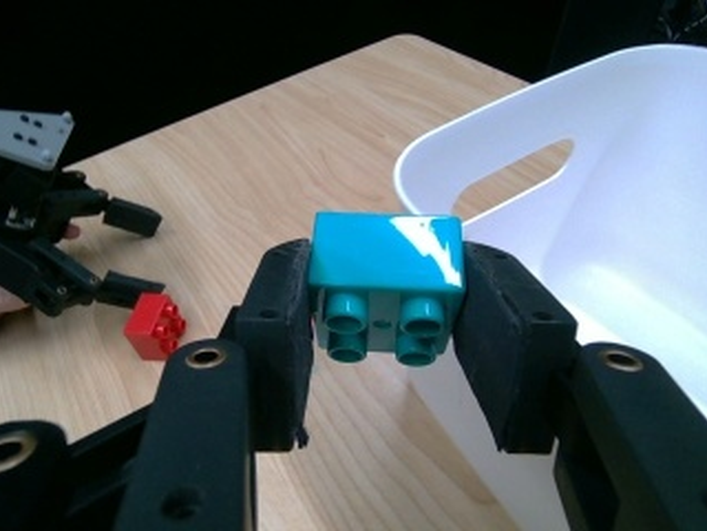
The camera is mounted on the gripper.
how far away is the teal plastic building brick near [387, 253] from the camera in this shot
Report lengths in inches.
3.9in.
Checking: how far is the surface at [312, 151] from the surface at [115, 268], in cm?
20.4cm.
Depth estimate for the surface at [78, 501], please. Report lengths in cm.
5.8cm.
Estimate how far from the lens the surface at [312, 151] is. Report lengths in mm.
459mm.
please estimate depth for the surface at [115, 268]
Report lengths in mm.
372mm.
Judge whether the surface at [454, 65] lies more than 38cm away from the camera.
Yes.
